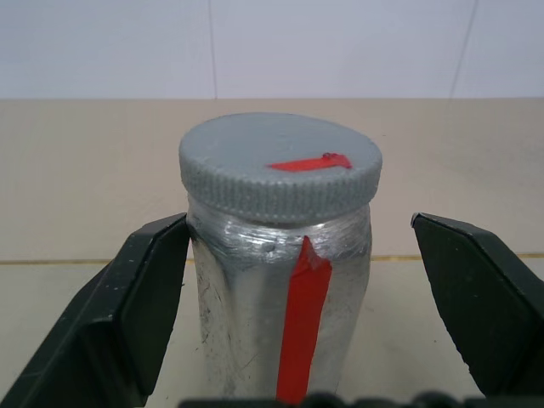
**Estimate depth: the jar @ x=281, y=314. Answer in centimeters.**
Around 8.1 cm

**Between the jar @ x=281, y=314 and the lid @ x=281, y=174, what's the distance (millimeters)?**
Around 35 mm

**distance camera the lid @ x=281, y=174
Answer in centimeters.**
Around 6.8 cm

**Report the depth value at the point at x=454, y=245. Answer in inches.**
Around 3.2 in

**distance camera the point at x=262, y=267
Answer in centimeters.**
Around 7.4 cm

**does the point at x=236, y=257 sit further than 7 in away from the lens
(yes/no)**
No

